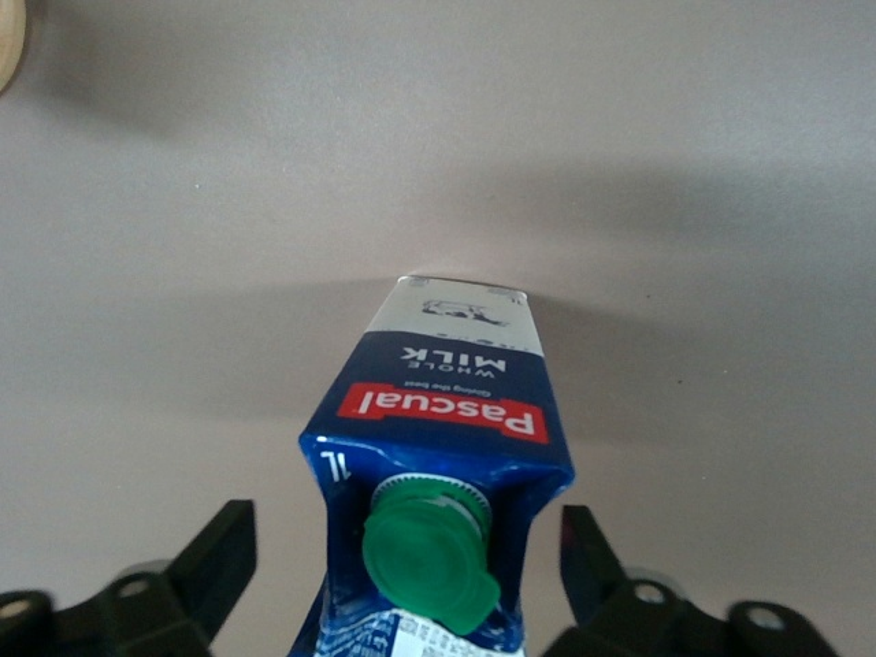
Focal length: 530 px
Does the green cap @ (427, 526) stretch wider than 54 mm? Write 1 for yes and 0 for no.
0
What's the distance from my viewpoint to the green cap @ (427, 526)? Give it in mm.
Estimated at 121 mm.
